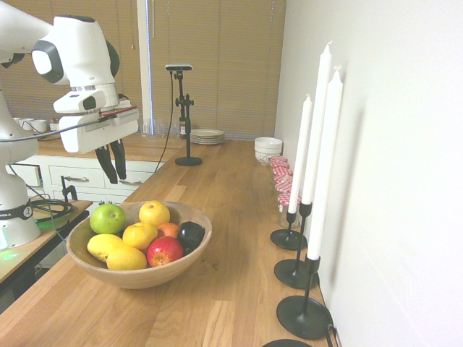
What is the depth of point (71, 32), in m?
0.52
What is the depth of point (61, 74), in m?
0.57
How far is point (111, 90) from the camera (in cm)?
58.4
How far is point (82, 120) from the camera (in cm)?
54.6
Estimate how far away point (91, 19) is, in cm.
54.1
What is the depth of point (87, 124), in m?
0.56
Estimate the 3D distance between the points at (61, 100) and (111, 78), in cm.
10.4
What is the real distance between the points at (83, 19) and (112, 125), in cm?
20.8
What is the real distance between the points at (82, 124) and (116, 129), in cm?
9.4
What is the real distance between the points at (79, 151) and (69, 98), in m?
0.10
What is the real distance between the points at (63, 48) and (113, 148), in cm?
22.0
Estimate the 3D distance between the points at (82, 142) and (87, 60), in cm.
15.6
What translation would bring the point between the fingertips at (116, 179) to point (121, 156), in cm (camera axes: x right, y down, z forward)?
1.4, -5.5, -0.4
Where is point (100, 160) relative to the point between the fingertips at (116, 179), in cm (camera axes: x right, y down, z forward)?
-1.9, -4.3, -4.2
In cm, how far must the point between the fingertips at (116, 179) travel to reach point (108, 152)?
7.5
